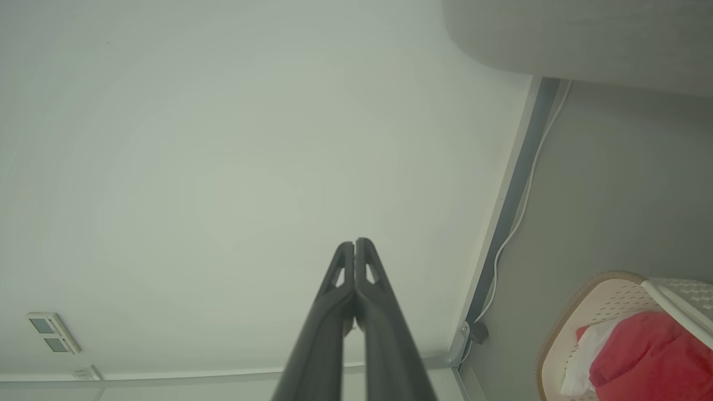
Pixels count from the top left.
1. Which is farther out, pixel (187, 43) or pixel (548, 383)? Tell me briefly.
The farther one is pixel (187, 43).
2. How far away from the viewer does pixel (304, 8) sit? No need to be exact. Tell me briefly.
Maybe 53 centimetres.
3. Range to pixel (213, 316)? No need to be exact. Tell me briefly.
Somewhere near 82 centimetres.
